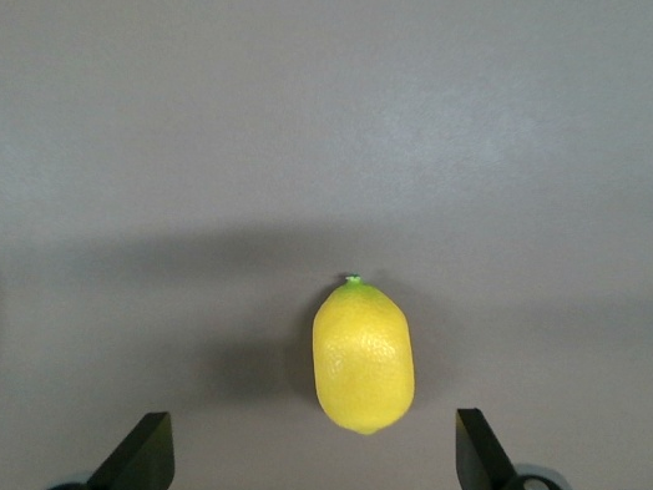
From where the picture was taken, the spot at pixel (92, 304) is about 320 mm away.
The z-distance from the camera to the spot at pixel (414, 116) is 294 mm.
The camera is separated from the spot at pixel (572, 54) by 284 mm.
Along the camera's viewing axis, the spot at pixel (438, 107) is 293 mm out.
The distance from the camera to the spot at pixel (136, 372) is 324 mm.
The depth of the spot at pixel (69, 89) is 303 mm.
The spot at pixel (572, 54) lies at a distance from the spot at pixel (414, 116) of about 103 mm.
